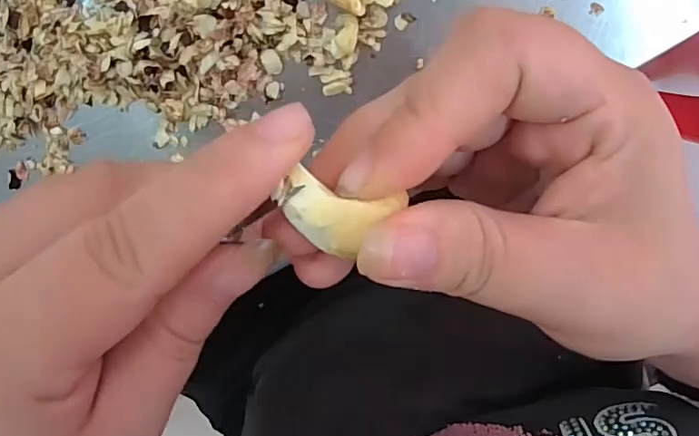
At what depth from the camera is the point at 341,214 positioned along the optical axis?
10.3 centimetres

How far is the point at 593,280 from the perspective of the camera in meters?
0.107

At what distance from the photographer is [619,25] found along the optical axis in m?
0.188

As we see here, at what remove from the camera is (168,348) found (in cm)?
11.0

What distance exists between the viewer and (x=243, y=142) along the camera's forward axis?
3.78 inches

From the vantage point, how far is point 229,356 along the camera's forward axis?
16.24 inches
